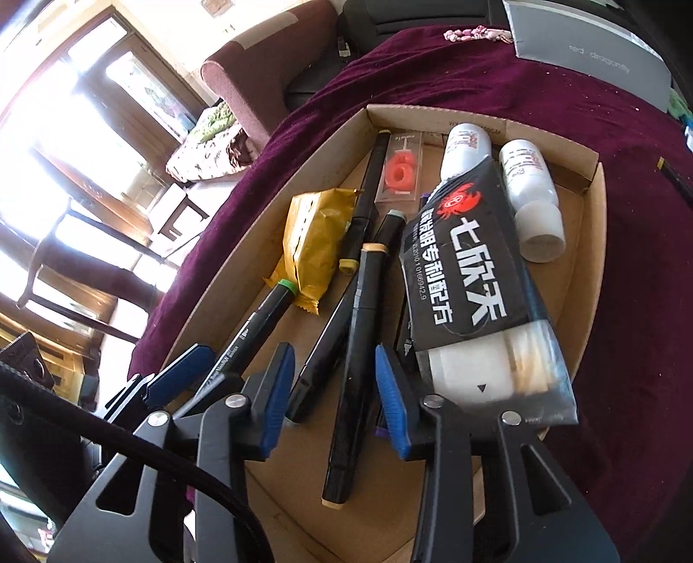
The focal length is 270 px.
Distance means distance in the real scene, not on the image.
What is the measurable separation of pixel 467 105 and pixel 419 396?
26.6 centimetres

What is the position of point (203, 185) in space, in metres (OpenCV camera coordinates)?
(-1.140, -0.875, 2.038)

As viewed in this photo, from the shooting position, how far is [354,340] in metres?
0.128

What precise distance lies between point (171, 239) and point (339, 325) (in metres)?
1.363

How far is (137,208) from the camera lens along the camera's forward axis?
217.8cm

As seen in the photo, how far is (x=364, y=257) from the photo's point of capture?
5.83 inches

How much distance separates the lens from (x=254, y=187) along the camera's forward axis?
257 millimetres

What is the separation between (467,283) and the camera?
87mm

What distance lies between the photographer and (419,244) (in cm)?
10.9

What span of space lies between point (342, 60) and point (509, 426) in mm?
1469

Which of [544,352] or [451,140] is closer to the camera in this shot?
[544,352]

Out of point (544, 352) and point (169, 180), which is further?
point (169, 180)

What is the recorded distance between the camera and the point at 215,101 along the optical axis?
7.441 feet

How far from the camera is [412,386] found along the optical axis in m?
0.085

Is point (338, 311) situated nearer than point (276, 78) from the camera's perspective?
Yes

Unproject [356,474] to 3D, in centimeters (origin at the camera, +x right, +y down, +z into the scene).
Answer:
(1.2, 9.9, 11.3)

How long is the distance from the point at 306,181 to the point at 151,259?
0.987 meters

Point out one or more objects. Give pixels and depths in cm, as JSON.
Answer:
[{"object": "tan-capped marker", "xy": [353, 368], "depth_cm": 12.2}, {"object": "black packet", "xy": [468, 277], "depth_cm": 8.7}]
